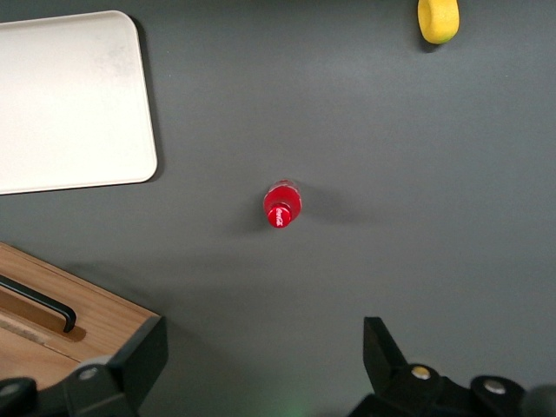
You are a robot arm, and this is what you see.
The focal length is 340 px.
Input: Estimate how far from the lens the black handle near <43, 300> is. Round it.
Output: About 50 cm.
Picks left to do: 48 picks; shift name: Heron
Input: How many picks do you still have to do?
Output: 48 picks
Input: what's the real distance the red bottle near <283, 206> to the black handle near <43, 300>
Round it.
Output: About 40 cm.
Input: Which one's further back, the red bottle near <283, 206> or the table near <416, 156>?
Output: The table.
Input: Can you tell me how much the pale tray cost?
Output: I can't tell what it cost from a photo.
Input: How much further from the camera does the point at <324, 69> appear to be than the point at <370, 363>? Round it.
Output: About 41 cm.
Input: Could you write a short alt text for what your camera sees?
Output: A robot's black gripper above a grey surface with a small red object, a pale tray, a yellow item and a wooden piece with a black handle.
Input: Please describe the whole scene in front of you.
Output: I'm looking down at a plain grey surface with a small, shiny red object near the middle. A pale tray with rounded corners is at the upper left, and part of a yellow object shows at the top right. At the lower left is a wooden piece with a black handle, and my dark gripper fingers reach in from the bottom edge.
